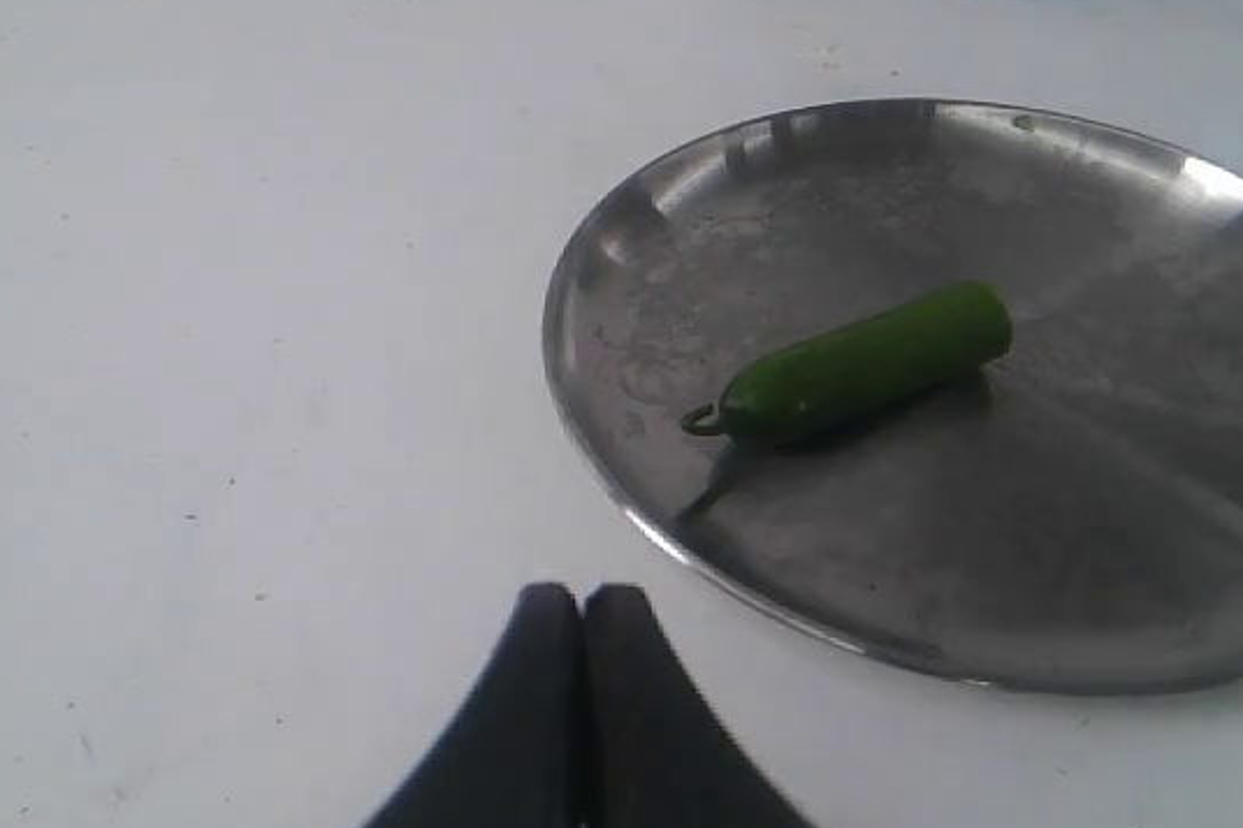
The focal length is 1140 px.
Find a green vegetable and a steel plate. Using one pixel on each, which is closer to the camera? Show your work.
Green vegetable: at (866, 360), depth ~ 30.8 cm
Steel plate: at (1128, 580), depth ~ 27.5 cm
Comparison: 27.5 < 30.8
Closer to the camera: steel plate
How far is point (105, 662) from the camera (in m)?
0.268
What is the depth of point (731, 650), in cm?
26.5
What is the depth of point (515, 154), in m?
0.441
